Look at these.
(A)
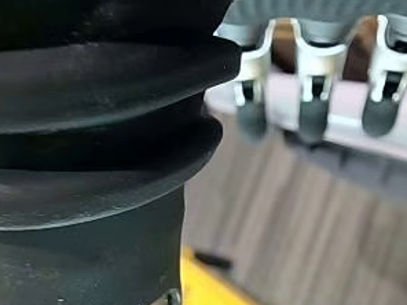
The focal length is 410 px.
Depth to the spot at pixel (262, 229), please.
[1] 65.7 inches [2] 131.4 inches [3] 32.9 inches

[3]

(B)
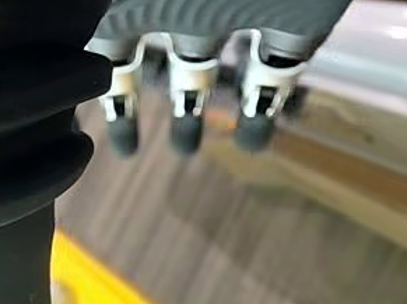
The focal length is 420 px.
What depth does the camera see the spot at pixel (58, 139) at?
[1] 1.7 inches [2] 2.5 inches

[2]

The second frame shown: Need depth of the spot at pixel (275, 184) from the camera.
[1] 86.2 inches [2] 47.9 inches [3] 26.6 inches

[3]

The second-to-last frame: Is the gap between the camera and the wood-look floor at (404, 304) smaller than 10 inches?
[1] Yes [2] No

[2]

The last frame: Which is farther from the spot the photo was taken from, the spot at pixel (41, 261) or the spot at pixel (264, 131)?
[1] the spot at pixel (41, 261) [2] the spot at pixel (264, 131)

[2]

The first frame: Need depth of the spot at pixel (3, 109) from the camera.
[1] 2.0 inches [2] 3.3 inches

[1]

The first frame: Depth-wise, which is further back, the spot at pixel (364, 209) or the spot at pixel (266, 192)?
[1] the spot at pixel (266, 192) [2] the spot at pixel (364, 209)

[1]

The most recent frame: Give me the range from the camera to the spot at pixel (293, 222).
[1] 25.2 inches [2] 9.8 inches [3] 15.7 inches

[1]

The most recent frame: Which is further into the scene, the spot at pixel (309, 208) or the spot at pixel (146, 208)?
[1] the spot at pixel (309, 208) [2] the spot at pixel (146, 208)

[2]

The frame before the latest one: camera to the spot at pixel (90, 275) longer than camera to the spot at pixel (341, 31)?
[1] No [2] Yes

[1]

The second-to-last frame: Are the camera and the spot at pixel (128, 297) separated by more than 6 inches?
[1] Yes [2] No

[2]

